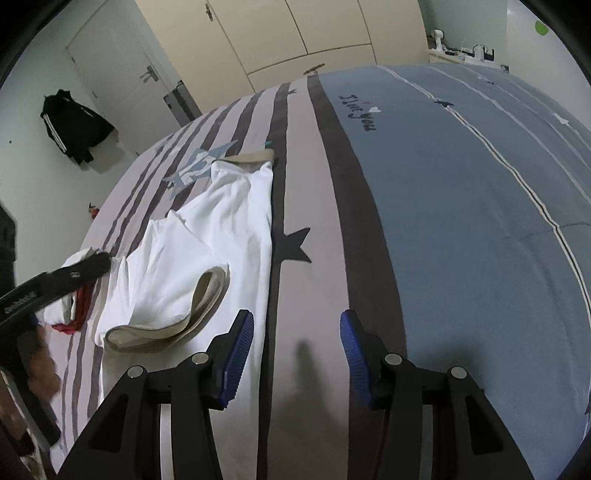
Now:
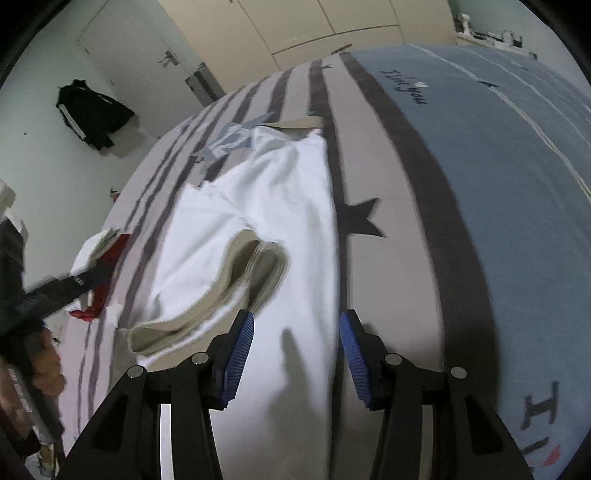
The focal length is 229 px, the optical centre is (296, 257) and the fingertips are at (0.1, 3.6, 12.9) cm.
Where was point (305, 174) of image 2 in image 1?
[253, 205]
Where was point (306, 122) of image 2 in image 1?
[259, 155]
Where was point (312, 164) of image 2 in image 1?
[260, 196]
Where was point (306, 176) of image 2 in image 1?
[254, 208]
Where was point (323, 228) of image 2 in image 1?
[262, 256]
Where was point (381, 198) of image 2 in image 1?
[312, 228]
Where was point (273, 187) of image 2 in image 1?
[224, 219]
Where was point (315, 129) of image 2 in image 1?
[266, 162]
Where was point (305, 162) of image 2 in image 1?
[254, 194]
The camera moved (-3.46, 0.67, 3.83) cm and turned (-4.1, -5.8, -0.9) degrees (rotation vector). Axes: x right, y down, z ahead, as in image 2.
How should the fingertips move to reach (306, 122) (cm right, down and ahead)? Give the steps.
Match in image 1: (259, 155)
Lens distortion: too large to triangulate
Depth ~ 27.1 cm
Right of the camera ~ 1.3 cm
Down from the camera ~ -18.3 cm
Offset = (right, down, depth) - fingertips = (1.3, -18.3, 27.1) - (0.1, 3.6, 12.9) = (1.2, -21.9, 14.2) cm
Between the fingers? no
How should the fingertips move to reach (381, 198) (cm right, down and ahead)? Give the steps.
Match in image 1: (312, 228)
Lens distortion: too large to triangulate
Depth ~ 19.1 cm
Right of the camera ~ 7.6 cm
Down from the camera ~ -5.3 cm
Offset = (right, down, depth) - fingertips = (7.6, -5.3, 19.1) - (0.1, 3.6, 12.9) = (7.5, -8.9, 6.2) cm
Between the fingers? no
